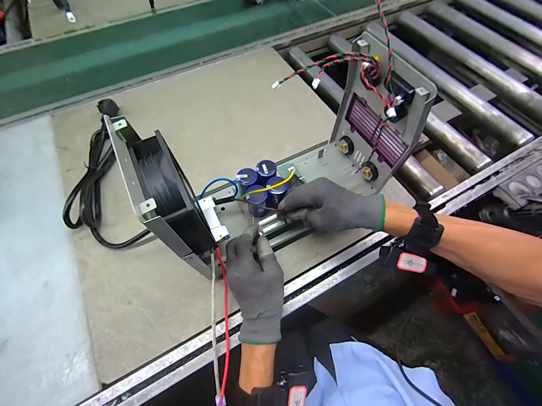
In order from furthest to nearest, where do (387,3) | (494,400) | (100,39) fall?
(494,400)
(387,3)
(100,39)

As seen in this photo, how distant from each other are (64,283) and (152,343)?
19.3cm

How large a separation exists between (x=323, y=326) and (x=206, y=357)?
255 mm

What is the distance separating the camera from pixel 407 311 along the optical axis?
1086 millimetres

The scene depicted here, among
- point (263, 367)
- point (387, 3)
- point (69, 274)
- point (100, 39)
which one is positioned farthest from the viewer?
point (387, 3)

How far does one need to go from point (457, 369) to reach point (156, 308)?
1250 mm

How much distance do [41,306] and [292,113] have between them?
61.5 centimetres

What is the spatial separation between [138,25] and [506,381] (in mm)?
1864

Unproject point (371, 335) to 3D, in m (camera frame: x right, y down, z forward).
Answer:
(0.433, 0.570, 1.036)

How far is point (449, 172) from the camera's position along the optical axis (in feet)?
3.325

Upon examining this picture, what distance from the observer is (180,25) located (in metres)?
0.770

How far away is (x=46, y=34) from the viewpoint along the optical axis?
0.741 m

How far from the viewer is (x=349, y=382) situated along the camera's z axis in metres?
0.422

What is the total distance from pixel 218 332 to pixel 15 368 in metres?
0.292

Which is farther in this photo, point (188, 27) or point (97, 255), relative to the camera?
point (188, 27)

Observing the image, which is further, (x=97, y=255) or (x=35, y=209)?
(x=35, y=209)

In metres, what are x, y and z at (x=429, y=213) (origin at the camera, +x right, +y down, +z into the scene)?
(0.217, 0.014, 0.331)

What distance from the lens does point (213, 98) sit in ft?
2.019

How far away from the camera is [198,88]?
2.064ft

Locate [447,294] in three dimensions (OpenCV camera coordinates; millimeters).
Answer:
(744, 389, 1020)

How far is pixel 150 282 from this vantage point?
40.1 cm

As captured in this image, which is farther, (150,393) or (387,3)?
(387,3)

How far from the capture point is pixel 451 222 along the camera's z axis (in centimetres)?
31.8
